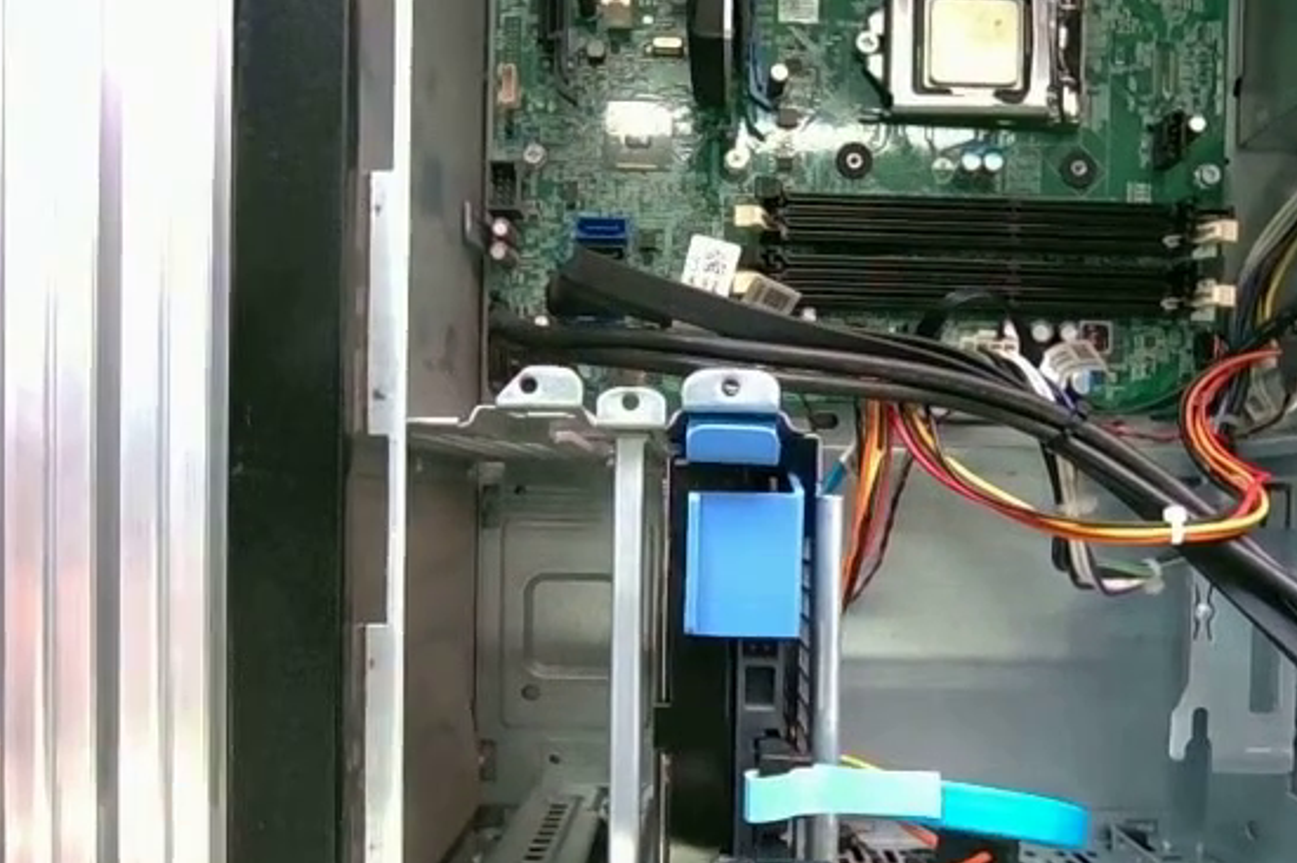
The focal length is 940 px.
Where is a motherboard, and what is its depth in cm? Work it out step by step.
Pixel: (857, 140)
Edge pixels: (490, 168), (1226, 182)
Size in pixels = sqrt((1226 - 490)**2 + (182 - 168)**2) = 736 px
Physical size ~ 24.2 cm
Distance = focal length * physical size / size in pixels = 940 * 24.2 / 736 = 30.9 cm
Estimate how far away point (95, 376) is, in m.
0.320
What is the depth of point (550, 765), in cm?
32.2
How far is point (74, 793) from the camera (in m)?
0.324
